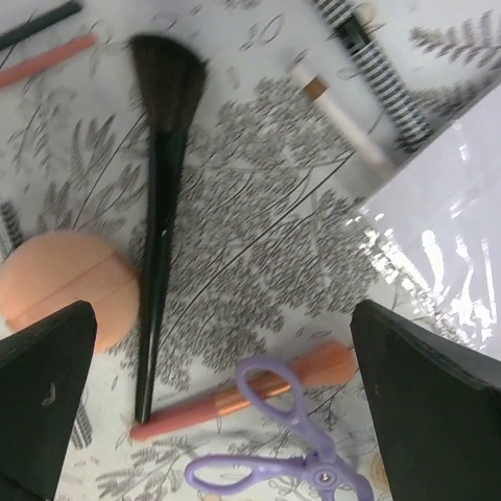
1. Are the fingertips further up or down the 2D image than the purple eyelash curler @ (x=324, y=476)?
Up
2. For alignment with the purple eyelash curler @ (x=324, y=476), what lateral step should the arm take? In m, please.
Right by 0.050 metres
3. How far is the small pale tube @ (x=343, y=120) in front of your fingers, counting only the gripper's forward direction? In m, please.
0.065 metres
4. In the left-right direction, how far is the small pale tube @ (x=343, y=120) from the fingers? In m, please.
Right by 0.045 metres
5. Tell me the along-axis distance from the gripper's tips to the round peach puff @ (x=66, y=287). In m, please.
0.027 metres
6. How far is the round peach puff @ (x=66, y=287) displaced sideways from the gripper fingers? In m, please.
Left by 0.065 metres
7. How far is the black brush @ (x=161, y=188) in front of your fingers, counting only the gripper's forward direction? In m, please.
0.052 metres
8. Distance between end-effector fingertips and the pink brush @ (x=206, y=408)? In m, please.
0.090 metres
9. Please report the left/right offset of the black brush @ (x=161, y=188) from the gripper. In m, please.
Left by 0.025 metres
